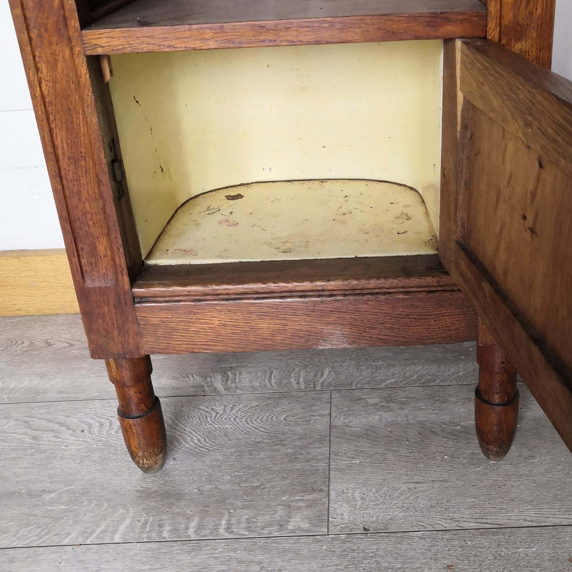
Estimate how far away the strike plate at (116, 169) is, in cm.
58.4
